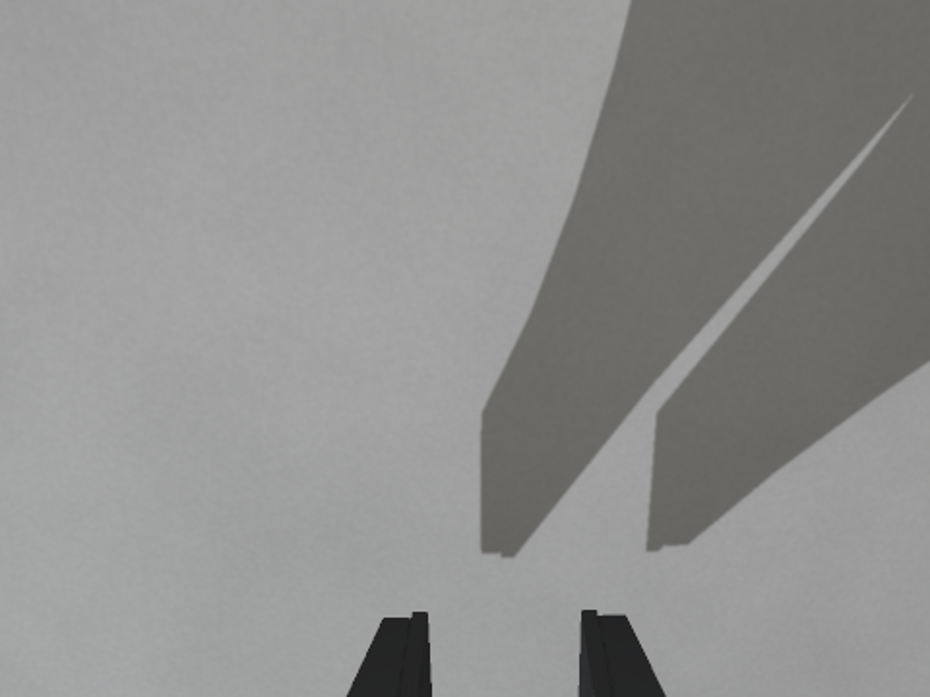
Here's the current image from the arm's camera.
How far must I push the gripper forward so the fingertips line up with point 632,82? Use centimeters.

1.8cm

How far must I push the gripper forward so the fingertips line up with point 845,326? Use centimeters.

1.7cm

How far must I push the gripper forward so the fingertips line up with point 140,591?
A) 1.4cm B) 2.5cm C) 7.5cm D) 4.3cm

A

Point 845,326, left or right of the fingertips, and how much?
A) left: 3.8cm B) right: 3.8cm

B

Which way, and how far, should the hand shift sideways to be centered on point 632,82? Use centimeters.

right: 1.3cm

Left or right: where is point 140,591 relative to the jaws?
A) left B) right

A

